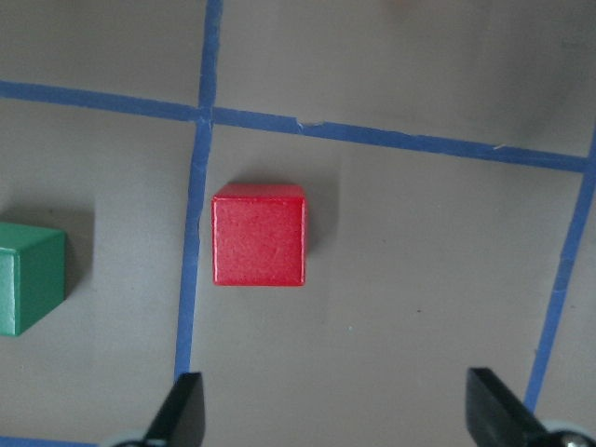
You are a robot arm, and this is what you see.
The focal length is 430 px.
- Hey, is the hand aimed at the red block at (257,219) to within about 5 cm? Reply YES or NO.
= NO
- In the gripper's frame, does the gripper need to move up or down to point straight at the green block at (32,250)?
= up
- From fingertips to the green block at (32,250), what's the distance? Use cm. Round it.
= 18
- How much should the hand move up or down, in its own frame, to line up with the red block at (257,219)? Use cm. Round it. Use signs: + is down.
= -5
